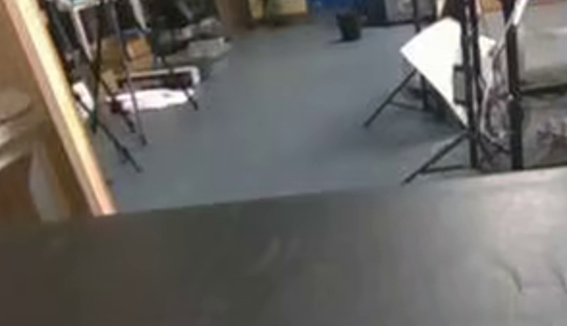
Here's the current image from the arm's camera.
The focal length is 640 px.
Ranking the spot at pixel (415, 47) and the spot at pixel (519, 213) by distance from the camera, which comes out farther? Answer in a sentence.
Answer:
From the camera's viewpoint, the farther of the spot at pixel (415, 47) and the spot at pixel (519, 213) is the spot at pixel (415, 47).
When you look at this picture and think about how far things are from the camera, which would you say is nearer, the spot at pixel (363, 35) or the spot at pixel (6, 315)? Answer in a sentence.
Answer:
Looking at the spot at pixel (363, 35) and the spot at pixel (6, 315), what sits nearer the lens is the spot at pixel (6, 315).
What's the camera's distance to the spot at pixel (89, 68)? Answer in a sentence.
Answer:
The distance between the lens and the spot at pixel (89, 68) is 4.54 m.
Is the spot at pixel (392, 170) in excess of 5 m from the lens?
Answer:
no
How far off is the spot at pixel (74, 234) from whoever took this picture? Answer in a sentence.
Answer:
As far as I can tell, the spot at pixel (74, 234) is 0.63 m from the camera.
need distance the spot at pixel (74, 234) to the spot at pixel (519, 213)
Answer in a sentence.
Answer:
The actual distance between the spot at pixel (74, 234) and the spot at pixel (519, 213) is close to 0.41 m.
